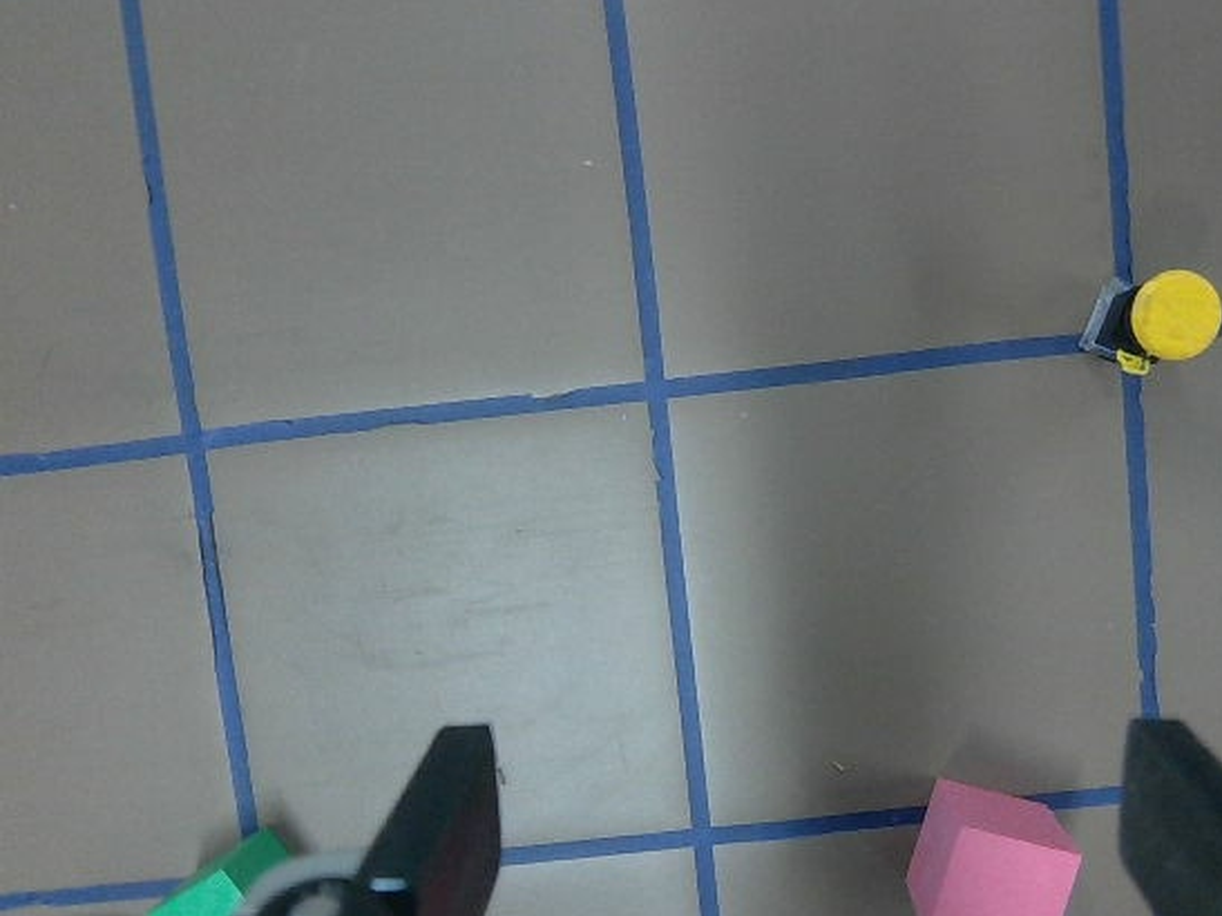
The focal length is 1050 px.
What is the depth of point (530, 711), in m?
0.543
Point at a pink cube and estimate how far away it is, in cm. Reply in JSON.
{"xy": [995, 863], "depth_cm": 48.5}
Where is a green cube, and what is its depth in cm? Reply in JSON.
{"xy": [202, 908], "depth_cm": 50.3}
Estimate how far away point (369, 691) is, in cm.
54.2
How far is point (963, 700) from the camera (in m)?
0.540
